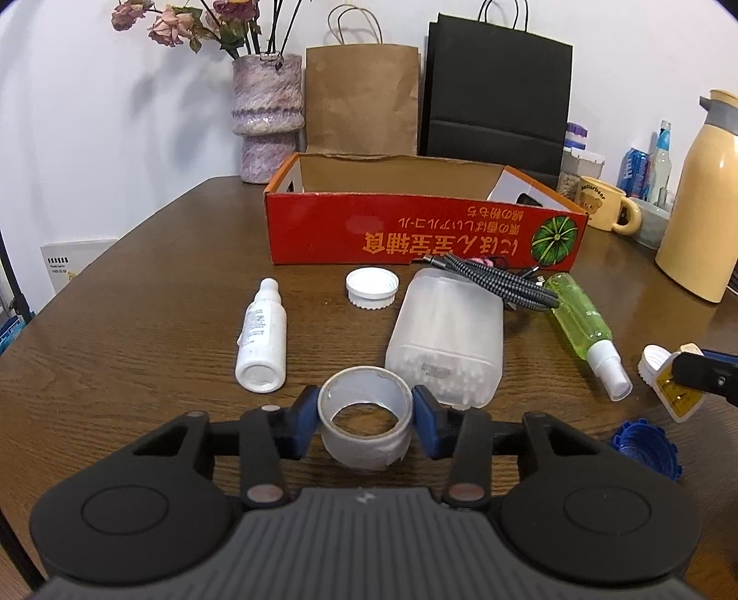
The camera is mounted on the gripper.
1. To get the blue cap @ (644,442) over to the small white bottle @ (262,340), would it have to go right or left in the image?
left
2. To get the cardboard box @ (331,209) onto the blue cap @ (644,442), is the required image direction down or up?
down
3. To get the cardboard box @ (331,209) to the tape roll @ (352,386), which way does it have to go in the frame: down or up?
down
4. in this photo, which way does the small white cap @ (372,286) have to slide to end up at the blue cap @ (644,442): right or left?
right
5. Answer farther or closer: relative to the camera, which way must the small white bottle @ (262,340) move to reach the cardboard box @ (331,209)?
farther
6. Depth from the camera, the cardboard box @ (331,209) as reference: is the blue cap @ (644,442) farther or closer?
closer
7. Is the small white cap @ (372,286) narrow enough relative to a 2.3 in gripper opening? Return a boolean.
true
